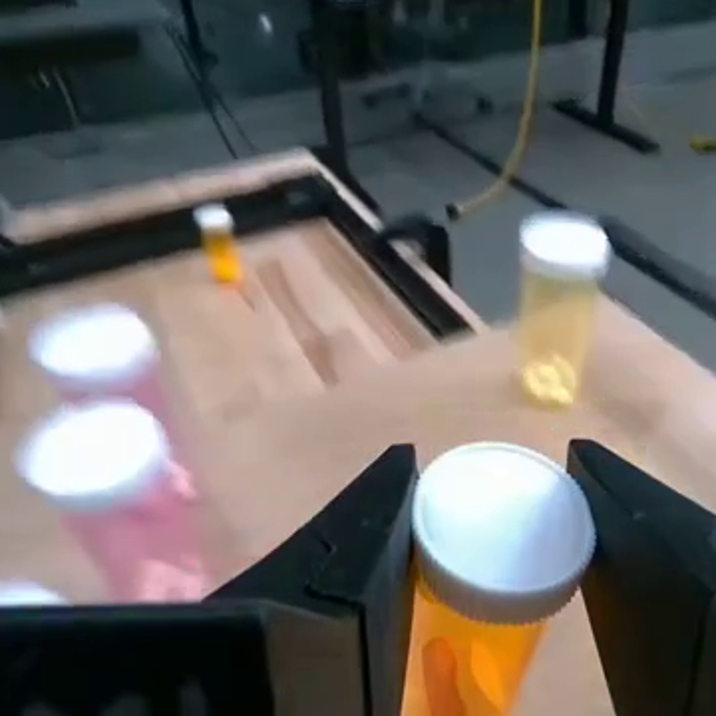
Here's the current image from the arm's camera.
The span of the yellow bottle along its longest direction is 2.7 in.
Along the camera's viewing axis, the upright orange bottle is 3.3 in out.
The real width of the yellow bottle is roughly 1.0 in.
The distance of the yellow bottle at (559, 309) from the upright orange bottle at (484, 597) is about 5.4 in.
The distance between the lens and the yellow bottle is 8.2 in.
